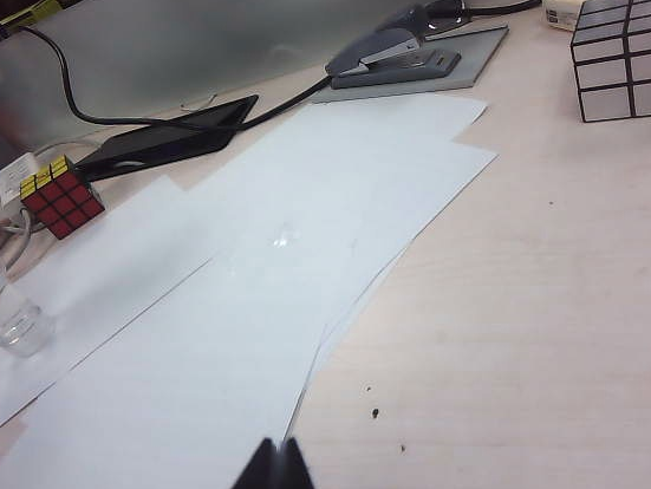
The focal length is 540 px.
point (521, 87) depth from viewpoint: 414 mm
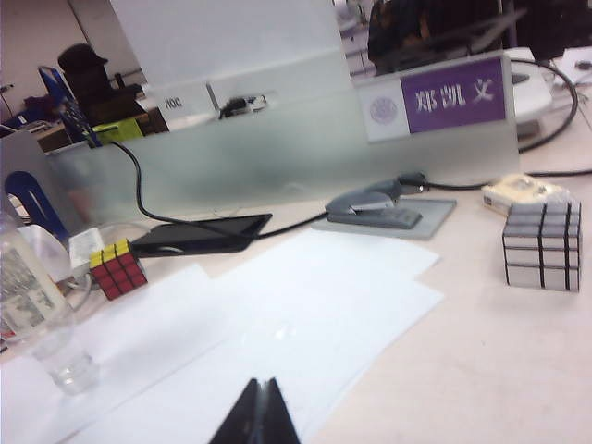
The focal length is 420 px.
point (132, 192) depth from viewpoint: 853 mm
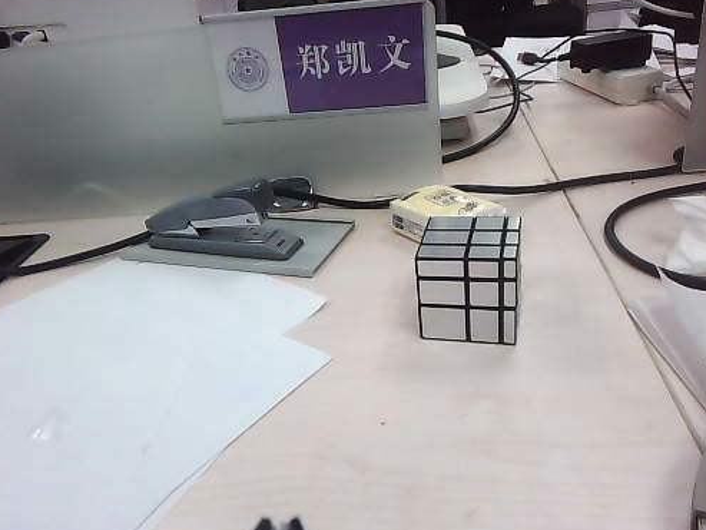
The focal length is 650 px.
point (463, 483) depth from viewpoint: 298 mm
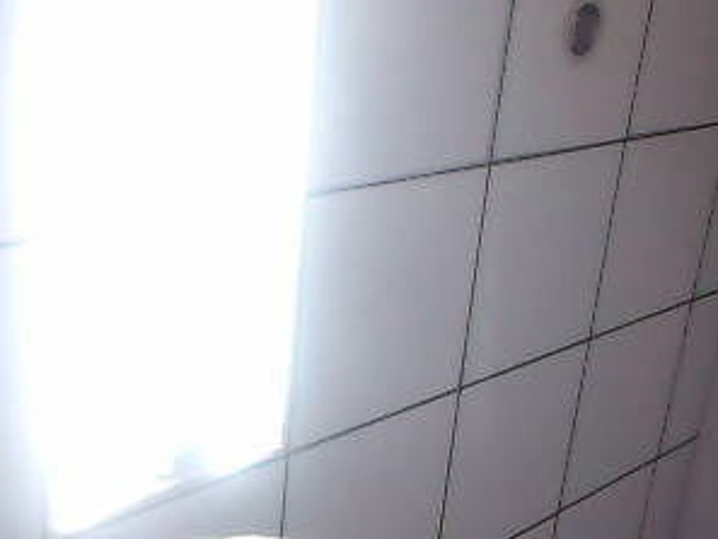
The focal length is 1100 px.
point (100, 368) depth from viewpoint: 1932 mm
